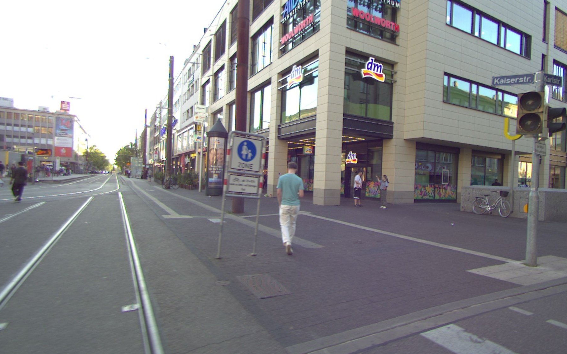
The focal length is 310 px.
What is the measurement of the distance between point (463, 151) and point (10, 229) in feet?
78.3

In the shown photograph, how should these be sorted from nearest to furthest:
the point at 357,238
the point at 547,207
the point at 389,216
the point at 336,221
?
the point at 357,238 < the point at 336,221 < the point at 389,216 < the point at 547,207

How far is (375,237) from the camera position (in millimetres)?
8421

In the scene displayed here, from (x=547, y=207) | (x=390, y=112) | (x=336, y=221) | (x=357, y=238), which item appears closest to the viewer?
(x=357, y=238)

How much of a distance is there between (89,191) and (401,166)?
20049mm

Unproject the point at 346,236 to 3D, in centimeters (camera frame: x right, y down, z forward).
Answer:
(168, 153, 833)

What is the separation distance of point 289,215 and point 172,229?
3.62 metres

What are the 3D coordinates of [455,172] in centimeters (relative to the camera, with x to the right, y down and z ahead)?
(1199, -27, 2175)

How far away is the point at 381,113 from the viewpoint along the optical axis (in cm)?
2007

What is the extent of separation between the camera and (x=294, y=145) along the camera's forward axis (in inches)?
1057

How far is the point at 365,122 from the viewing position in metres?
17.4

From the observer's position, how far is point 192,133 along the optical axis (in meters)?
41.7

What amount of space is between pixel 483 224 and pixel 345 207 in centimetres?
556

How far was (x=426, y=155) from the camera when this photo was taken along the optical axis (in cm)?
5544

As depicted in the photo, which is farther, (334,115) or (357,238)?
(334,115)

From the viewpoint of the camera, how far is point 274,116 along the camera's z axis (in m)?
20.9

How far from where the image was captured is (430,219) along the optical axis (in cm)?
1274

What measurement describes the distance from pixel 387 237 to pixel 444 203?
1349cm

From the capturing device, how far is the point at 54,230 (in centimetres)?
754

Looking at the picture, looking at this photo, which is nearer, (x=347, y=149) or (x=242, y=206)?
(x=242, y=206)

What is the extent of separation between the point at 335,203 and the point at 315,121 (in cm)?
429

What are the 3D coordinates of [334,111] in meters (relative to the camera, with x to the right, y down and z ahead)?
(2.65, -3.28, 16.13)

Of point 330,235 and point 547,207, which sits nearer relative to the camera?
point 330,235
